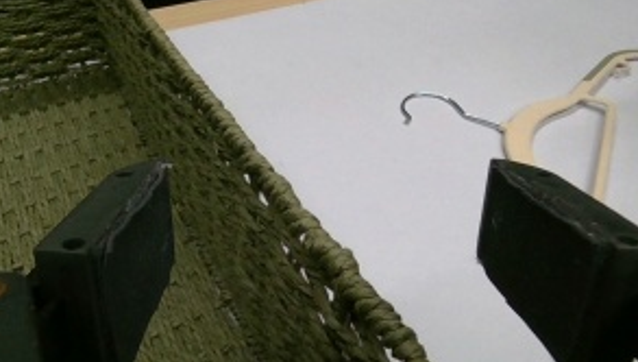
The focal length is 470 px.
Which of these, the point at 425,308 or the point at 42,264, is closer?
the point at 42,264

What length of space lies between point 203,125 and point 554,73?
0.381 metres

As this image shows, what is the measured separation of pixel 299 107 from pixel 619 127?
25.8cm

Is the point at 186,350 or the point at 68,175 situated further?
the point at 68,175

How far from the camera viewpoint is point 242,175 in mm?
156

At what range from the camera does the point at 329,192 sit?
310 millimetres

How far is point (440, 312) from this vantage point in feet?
0.822

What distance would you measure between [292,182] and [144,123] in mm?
103

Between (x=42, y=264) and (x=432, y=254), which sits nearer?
(x=42, y=264)

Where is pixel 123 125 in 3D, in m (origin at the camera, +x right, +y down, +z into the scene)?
(-0.144, -0.041, 0.341)

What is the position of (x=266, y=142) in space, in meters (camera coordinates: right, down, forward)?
(-0.038, -0.028, 0.343)

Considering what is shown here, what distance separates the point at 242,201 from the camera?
165 millimetres

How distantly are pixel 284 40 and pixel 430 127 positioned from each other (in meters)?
0.176

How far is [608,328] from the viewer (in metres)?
0.076

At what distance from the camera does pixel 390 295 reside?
25.5 cm

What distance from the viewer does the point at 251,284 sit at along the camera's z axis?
190mm

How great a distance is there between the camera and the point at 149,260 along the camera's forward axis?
0.088 m
